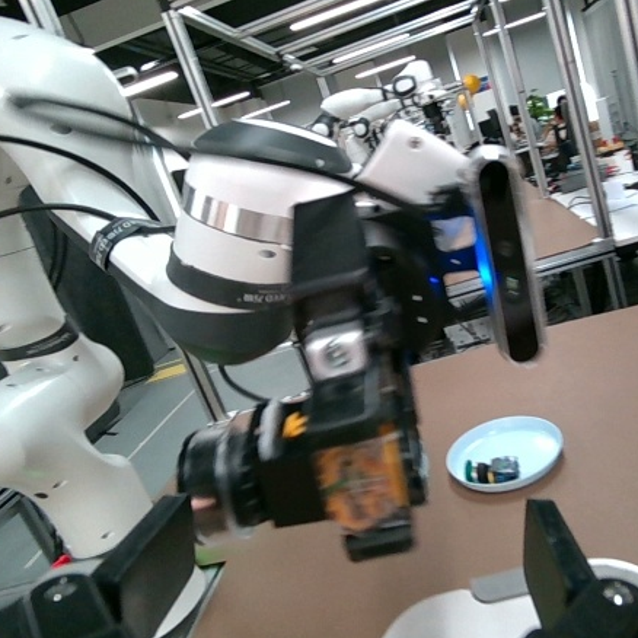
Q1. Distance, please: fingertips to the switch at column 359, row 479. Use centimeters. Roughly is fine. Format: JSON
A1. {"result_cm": 6}

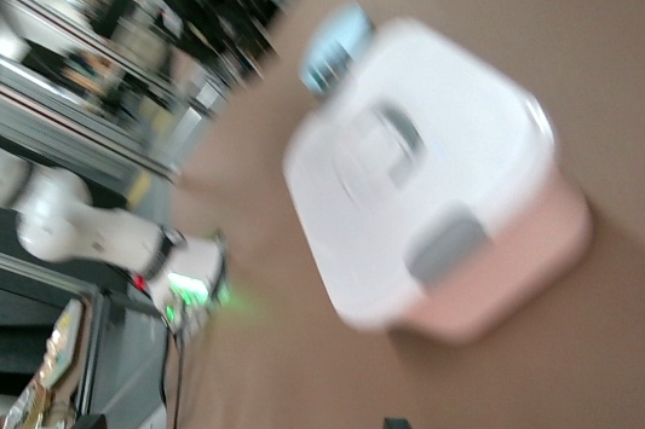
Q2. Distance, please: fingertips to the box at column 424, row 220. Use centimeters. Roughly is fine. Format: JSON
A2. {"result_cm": 28}

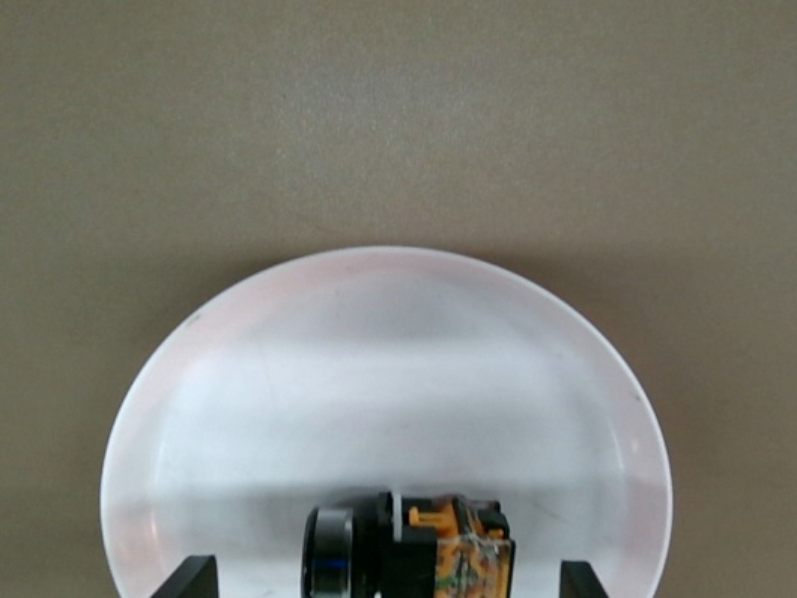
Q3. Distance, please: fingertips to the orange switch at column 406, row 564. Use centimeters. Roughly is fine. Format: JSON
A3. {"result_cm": 2}

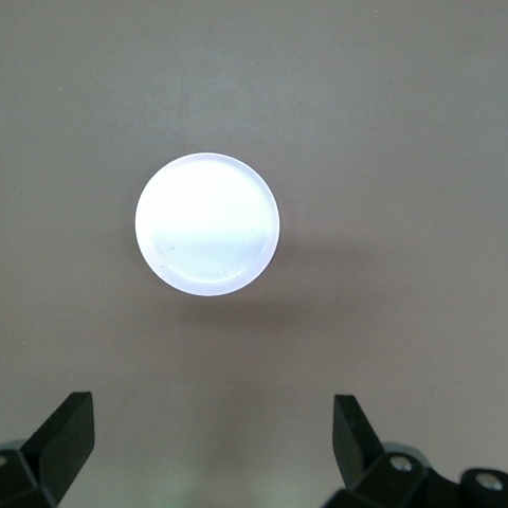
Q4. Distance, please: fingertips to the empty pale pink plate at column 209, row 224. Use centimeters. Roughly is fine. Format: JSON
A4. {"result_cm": 39}

